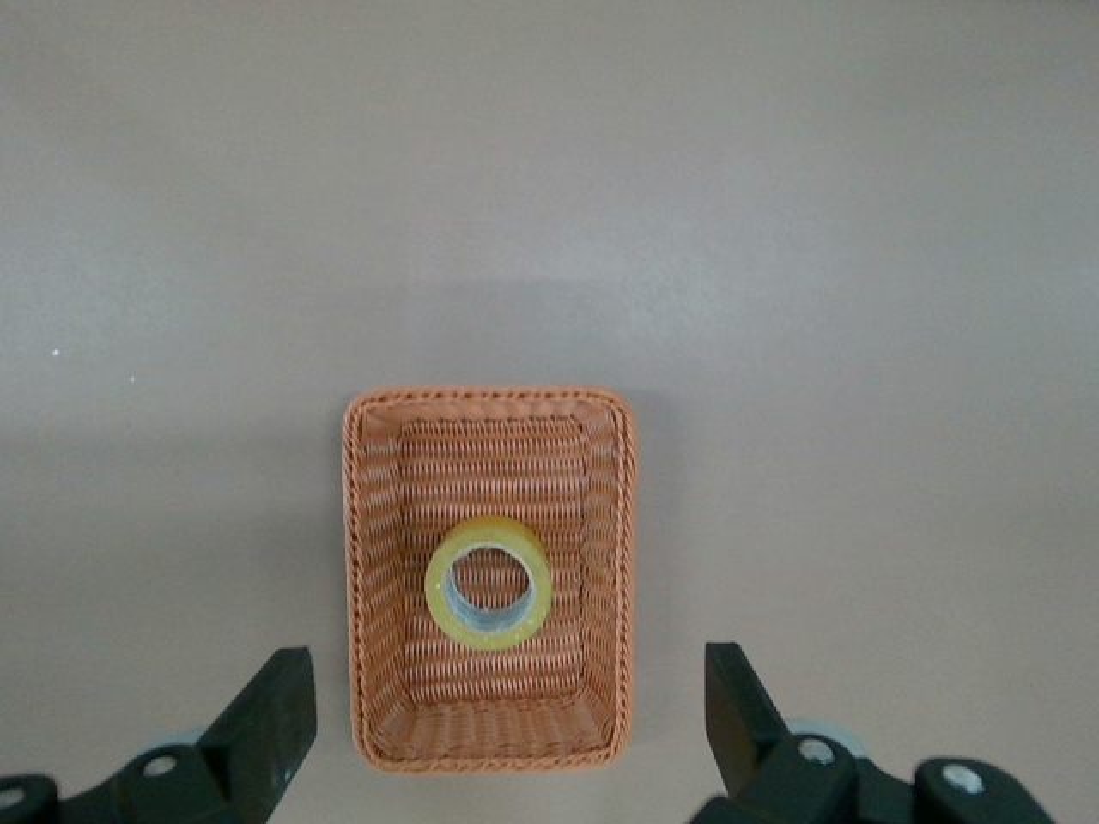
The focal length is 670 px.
- If your backpack had only a little room left, which would be easier to squeeze in: the basket at (437, 455) or the tape?
= the tape
- In the sentence 'the basket at (437, 455) is ___ than the tape', which word makes the sentence true, smaller or bigger?
= bigger
